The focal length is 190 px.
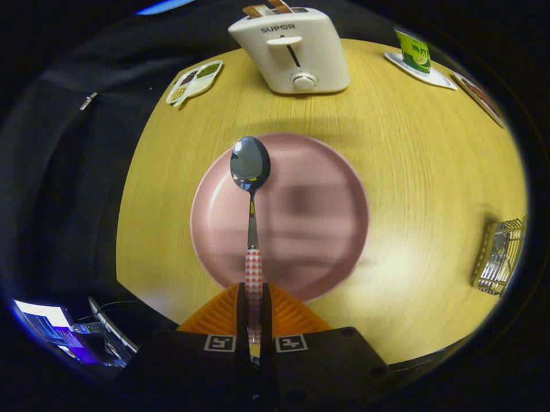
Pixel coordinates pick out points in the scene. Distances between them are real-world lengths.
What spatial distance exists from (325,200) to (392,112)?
179mm

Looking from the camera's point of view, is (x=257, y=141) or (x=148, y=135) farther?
(x=148, y=135)

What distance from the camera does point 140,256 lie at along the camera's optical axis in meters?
0.305

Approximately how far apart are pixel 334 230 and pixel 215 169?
0.540 ft

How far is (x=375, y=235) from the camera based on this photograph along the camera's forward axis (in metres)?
0.178

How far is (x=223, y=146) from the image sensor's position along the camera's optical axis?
0.271 metres

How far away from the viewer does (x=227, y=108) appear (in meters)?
0.289

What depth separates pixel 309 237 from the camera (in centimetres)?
19.6

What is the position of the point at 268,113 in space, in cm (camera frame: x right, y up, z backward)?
(-0.7, 16.2, -25.5)

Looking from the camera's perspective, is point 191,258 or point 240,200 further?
point 191,258

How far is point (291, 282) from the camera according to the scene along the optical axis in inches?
7.47

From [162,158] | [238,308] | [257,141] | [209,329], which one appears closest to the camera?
[209,329]

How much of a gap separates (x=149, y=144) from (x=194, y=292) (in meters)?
0.401

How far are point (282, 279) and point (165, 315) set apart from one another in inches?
10.66

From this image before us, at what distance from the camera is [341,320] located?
169 millimetres

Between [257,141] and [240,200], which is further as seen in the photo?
[240,200]

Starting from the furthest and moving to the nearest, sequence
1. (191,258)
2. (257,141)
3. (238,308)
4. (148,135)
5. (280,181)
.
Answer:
1. (148,135)
2. (191,258)
3. (280,181)
4. (257,141)
5. (238,308)

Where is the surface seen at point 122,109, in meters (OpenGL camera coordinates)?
(-0.645, 0.504, -0.501)

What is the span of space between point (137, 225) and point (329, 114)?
42.7 cm

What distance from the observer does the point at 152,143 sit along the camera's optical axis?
358mm

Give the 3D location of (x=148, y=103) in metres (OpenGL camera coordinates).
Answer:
(-0.556, 0.550, -0.582)

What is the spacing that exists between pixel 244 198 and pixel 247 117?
0.156 m

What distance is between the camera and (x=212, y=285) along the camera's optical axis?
234 millimetres
